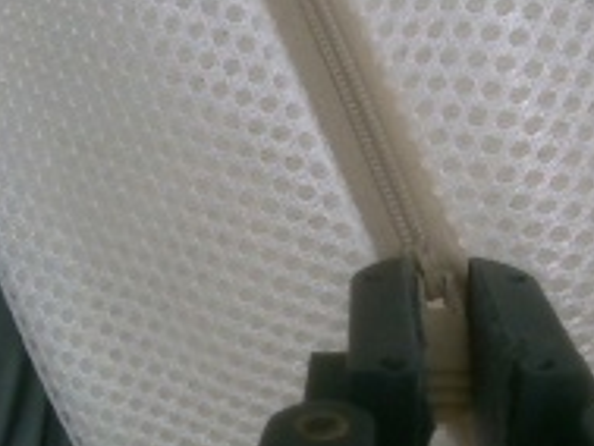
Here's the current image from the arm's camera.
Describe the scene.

A pale mesh fabric with small holes fills most of the view, with a beige zipper running down it at a slant. Two dark gripper fingers at the bottom are positioned on either side of the zipper's lower end. A dark surface shows at the lower left corner.

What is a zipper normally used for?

It is used to open and close an item such as a bag or garment.

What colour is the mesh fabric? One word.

White

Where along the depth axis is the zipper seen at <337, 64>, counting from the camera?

approximately 0.100 m

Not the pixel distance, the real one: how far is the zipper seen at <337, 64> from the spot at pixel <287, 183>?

approximately 0.019 m

